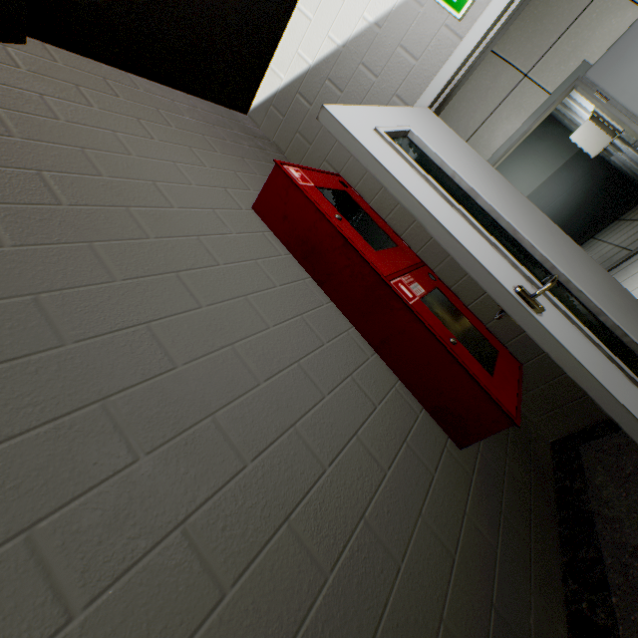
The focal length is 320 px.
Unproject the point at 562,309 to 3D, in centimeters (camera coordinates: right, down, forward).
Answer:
(91, -4, 119)

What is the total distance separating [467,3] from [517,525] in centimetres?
261

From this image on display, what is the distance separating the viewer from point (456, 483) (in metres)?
1.29

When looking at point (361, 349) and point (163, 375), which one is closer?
point (163, 375)

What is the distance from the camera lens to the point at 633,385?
1.14 m

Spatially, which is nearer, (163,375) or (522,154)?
(163,375)

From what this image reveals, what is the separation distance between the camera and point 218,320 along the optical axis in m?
1.10

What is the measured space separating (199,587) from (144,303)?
0.74 metres

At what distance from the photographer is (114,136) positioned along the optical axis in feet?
4.66

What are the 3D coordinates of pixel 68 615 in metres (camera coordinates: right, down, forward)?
(-0.41, 0.49, 0.52)

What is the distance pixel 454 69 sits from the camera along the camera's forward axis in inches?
72.0

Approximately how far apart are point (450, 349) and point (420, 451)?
44cm

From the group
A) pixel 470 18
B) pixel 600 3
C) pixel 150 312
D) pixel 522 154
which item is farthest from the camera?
pixel 522 154

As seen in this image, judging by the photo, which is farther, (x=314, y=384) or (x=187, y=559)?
(x=314, y=384)

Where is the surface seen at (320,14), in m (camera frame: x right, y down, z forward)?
(0.01, -2.07, 2.17)

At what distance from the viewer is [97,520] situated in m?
0.61

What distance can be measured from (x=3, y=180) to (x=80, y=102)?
744 millimetres

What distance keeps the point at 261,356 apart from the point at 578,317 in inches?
50.5

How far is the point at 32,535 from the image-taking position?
21.8 inches

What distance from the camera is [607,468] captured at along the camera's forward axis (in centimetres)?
160

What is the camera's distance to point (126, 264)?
1.02m

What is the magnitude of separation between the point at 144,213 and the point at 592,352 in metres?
1.73

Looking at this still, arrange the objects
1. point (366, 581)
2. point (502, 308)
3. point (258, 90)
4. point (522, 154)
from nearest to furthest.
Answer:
point (366, 581)
point (502, 308)
point (258, 90)
point (522, 154)
